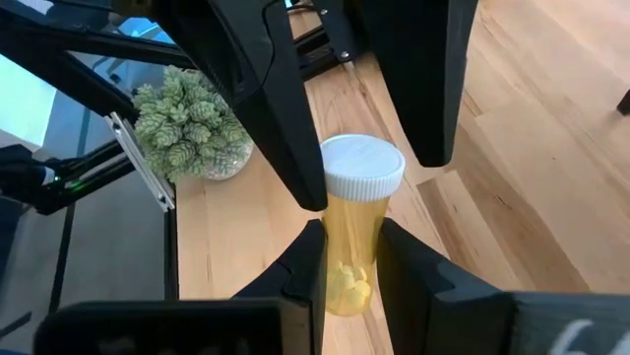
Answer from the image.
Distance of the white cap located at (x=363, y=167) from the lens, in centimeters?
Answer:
About 9.1cm.
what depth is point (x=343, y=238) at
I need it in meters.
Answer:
Its depth is about 0.100m.
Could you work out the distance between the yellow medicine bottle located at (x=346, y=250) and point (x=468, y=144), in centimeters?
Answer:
Best guess: 28.6cm.
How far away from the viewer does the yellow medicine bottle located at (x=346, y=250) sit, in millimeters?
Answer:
It's roughly 102mm from the lens.
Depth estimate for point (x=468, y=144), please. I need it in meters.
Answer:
Maybe 0.339m.
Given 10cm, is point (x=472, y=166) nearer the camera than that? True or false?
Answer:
false
